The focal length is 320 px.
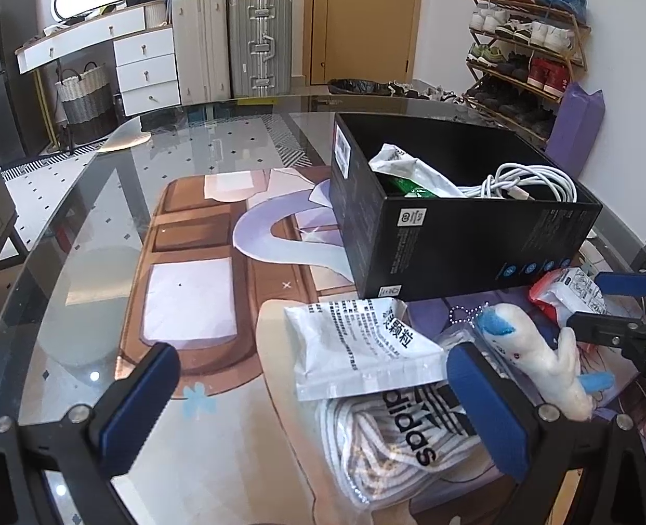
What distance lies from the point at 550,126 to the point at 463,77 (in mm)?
931

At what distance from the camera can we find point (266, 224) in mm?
235

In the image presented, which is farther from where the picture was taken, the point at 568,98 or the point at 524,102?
the point at 524,102

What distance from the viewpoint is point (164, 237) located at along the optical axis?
21.9 cm

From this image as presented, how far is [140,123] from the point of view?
0.420m

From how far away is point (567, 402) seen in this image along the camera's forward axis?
11.2 centimetres

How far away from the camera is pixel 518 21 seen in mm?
1030

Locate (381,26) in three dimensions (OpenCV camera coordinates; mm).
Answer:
(466, -1815, 1949)

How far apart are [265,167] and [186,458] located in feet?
0.855

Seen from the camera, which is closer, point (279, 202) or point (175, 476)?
point (175, 476)

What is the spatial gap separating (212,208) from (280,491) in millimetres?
210

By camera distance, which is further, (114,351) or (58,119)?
(58,119)

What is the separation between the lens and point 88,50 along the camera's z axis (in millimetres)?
1292

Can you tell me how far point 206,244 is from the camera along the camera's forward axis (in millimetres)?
217

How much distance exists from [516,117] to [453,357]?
5.579 feet

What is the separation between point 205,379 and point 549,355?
17.2 cm

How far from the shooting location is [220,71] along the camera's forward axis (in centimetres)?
148.4

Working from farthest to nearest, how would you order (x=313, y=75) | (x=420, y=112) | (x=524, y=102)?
(x=313, y=75) > (x=524, y=102) > (x=420, y=112)

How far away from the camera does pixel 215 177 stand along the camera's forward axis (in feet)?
0.928

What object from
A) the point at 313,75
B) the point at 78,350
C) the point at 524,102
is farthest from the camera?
the point at 313,75

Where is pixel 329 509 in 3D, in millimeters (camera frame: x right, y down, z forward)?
(4, 105, 105)

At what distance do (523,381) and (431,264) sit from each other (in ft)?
0.276

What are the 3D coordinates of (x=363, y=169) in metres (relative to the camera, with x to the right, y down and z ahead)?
(0.021, -0.048, 0.161)
